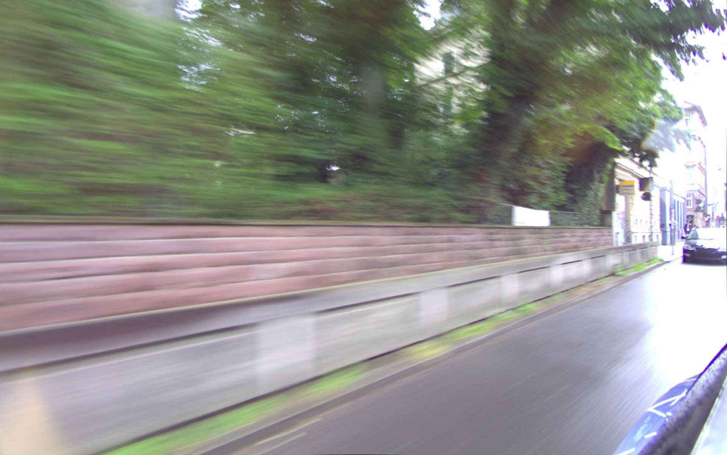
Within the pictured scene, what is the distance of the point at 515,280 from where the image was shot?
20.4 ft

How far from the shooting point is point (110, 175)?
4.72 metres

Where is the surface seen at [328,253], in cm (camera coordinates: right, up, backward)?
(-48, -47, -598)

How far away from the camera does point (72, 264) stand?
12.2 ft

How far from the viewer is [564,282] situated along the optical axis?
7.81 meters

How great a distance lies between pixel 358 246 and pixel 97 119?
397 cm

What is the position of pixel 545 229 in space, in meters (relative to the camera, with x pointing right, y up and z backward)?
(6.07, -0.19, -12.23)

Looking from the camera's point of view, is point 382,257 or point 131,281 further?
point 382,257

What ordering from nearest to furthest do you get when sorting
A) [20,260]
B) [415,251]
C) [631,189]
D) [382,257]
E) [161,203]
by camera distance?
[20,260] → [161,203] → [382,257] → [415,251] → [631,189]

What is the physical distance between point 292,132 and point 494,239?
238 inches

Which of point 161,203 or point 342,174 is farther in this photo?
point 342,174

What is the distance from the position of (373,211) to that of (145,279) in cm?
469

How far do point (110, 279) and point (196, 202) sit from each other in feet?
4.80

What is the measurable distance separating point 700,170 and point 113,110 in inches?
2768

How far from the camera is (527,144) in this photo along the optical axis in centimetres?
1403

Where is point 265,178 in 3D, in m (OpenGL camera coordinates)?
(-1.76, 0.81, -7.09)

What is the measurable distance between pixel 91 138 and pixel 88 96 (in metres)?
0.59

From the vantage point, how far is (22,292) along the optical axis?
3.44 m

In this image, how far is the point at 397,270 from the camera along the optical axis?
7100 mm

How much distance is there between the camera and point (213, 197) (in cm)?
523

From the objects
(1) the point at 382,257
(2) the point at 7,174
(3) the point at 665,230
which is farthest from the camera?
(3) the point at 665,230

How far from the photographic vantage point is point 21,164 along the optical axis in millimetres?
3976

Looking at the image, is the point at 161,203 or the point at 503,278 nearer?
the point at 161,203
